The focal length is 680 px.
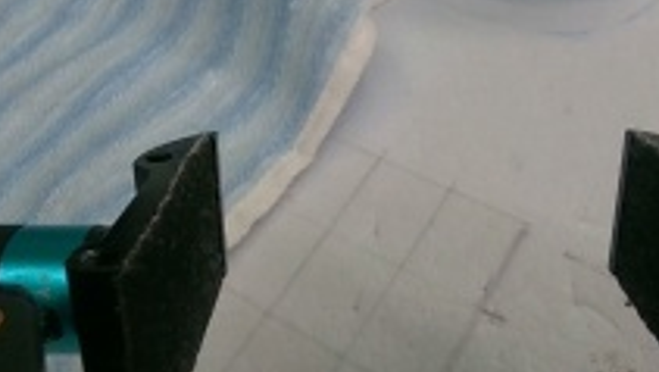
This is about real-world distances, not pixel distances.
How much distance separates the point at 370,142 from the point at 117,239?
106 mm

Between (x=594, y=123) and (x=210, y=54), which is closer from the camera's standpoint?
(x=594, y=123)

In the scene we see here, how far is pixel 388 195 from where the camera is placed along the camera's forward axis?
6.47 inches

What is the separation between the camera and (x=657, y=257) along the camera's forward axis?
0.090 metres

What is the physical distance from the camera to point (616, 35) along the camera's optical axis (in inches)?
7.34

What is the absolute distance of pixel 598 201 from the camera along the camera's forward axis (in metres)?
0.157

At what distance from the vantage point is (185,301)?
0.285ft

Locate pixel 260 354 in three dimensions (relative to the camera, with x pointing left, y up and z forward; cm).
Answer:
(1.4, -3.5, 14.5)

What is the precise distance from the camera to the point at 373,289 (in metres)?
0.151

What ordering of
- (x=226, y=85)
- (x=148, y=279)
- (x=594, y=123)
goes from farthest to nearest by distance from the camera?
(x=226, y=85), (x=594, y=123), (x=148, y=279)

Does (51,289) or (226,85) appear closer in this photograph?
(51,289)

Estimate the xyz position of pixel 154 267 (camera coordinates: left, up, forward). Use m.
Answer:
(0.019, -0.009, 0.077)

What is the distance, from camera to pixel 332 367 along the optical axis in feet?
0.464

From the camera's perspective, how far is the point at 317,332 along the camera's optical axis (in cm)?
14.6

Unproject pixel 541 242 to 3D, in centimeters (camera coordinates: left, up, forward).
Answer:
(-4.8, -1.3, 15.2)

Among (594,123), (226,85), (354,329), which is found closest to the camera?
(354,329)

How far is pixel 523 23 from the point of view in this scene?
19.3 cm

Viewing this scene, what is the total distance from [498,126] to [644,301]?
3.34 inches

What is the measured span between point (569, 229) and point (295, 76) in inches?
3.27

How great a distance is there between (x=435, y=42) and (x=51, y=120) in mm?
110

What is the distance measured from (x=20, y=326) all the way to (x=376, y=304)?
9.3cm

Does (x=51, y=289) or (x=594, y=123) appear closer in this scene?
(x=51, y=289)

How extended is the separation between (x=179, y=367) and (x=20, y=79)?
149 millimetres
